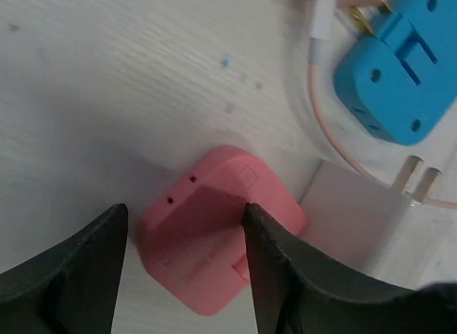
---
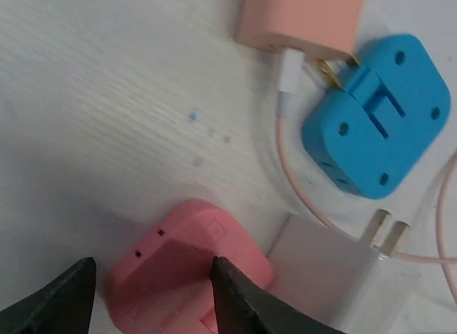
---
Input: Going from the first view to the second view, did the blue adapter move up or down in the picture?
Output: down
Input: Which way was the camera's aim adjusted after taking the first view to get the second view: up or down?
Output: up
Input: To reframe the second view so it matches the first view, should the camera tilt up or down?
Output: down
